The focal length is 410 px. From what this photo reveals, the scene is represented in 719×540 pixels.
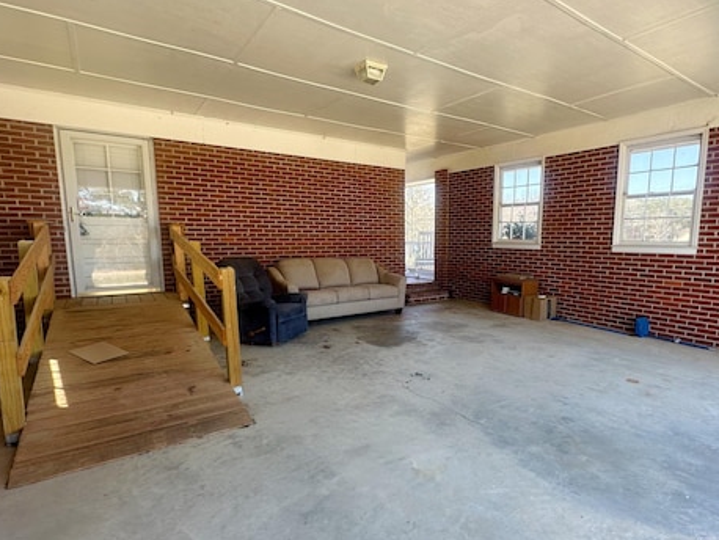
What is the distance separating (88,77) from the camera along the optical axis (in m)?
4.57

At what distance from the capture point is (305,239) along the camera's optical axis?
6.87 metres

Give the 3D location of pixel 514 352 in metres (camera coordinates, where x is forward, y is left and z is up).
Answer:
(4.29, -1.70, -0.90)

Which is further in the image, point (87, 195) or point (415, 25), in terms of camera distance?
point (87, 195)

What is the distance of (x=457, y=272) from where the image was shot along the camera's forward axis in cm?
799

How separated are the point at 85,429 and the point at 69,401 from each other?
13.0 inches

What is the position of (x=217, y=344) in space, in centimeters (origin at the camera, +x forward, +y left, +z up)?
(504, 163, -90)

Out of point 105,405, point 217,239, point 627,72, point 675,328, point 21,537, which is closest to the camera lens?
point 21,537

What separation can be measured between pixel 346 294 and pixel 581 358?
3241 millimetres

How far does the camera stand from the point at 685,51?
3293mm

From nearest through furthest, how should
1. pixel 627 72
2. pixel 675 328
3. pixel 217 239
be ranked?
pixel 627 72
pixel 675 328
pixel 217 239

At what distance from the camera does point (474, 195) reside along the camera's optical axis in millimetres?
7540

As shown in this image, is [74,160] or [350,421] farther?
[74,160]

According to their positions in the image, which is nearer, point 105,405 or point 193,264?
point 105,405

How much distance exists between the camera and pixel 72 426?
2601 mm

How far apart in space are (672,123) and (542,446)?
4.50 metres

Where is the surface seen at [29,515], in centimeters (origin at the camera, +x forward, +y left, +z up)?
(199, 147, -112)

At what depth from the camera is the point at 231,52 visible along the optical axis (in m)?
3.81

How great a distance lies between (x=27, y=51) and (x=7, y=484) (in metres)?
3.54

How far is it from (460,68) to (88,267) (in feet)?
16.1

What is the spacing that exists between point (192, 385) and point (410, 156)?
6.69 metres

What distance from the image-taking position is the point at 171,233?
5.12m

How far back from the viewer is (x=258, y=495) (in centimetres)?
205
